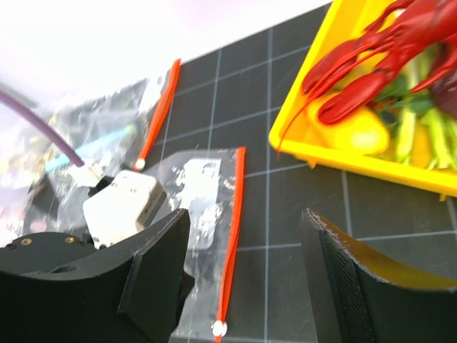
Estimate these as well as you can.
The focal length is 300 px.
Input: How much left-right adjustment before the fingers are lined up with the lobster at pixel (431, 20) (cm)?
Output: right 17.6 cm
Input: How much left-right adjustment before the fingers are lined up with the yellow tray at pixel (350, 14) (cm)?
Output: right 14.9 cm
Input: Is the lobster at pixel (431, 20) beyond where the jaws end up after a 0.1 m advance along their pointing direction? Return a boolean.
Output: true
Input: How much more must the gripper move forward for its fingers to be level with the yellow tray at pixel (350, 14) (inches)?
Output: roughly 15.3 in
